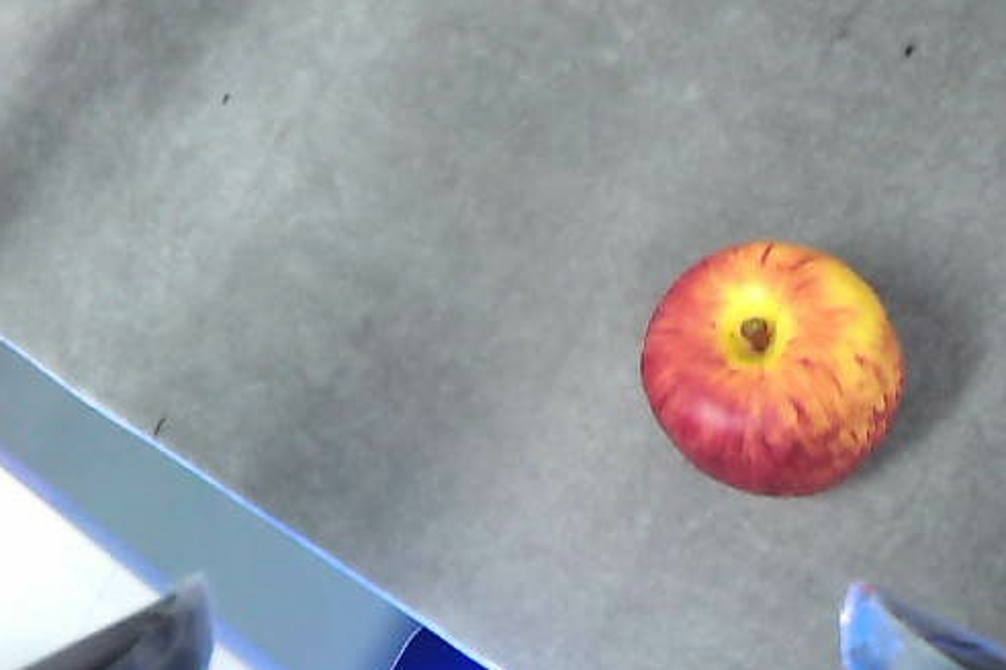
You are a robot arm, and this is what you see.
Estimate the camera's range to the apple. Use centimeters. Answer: 24.7 centimetres
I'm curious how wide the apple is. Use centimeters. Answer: 7.2 centimetres
